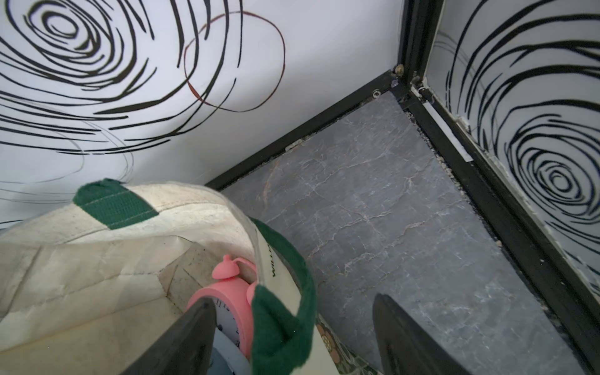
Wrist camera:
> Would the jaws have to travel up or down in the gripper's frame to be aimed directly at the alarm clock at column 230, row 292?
down
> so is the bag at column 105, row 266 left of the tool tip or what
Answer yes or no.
yes
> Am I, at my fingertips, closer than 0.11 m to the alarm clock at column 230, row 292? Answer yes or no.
no
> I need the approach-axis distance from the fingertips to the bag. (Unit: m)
roughly 0.11 m
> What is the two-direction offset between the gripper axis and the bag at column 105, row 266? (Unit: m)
0.22 m left; 0.10 m down
